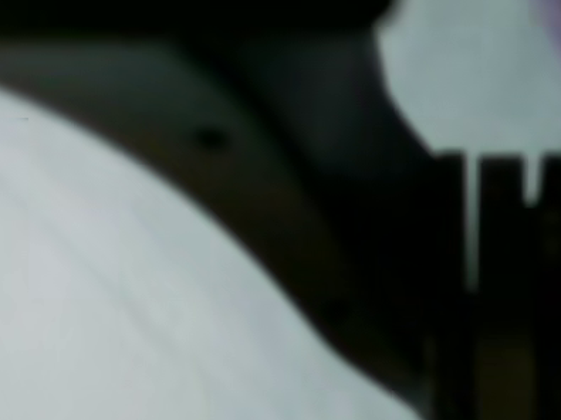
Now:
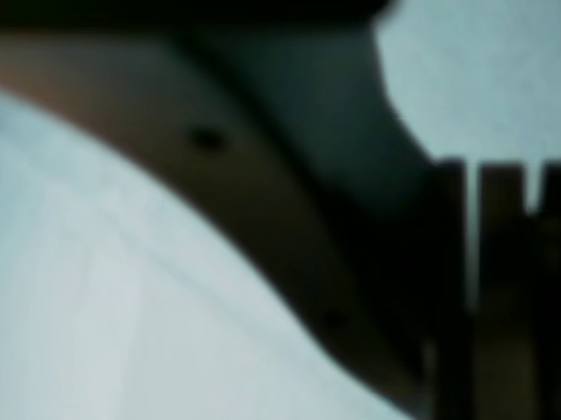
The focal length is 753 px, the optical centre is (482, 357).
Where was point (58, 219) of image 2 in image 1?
out of view
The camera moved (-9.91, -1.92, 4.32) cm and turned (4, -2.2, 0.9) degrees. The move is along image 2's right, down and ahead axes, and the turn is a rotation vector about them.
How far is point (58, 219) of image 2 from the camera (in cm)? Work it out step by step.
Match in image 1: out of view, so can't triangulate
Depth: about 43.8 cm
